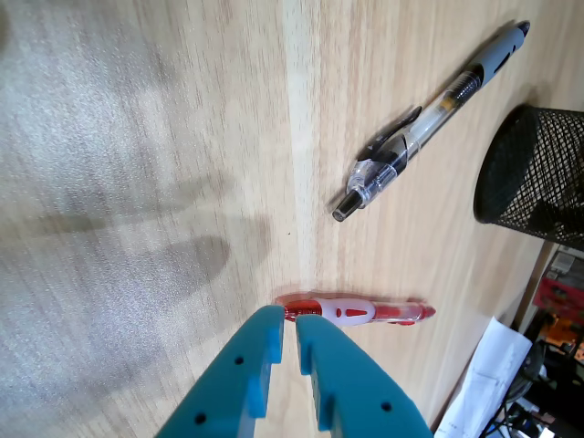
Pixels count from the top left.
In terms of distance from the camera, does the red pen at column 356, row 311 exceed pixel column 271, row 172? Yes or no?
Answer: yes
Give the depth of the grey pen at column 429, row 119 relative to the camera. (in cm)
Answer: That's 19.6 centimeters.
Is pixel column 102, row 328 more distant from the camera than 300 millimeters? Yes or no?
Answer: no
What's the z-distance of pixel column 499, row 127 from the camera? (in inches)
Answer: It's 11.2 inches away.
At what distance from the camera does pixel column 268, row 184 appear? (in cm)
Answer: It's roughly 15.3 centimeters from the lens.
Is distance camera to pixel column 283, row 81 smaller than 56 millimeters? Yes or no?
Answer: no
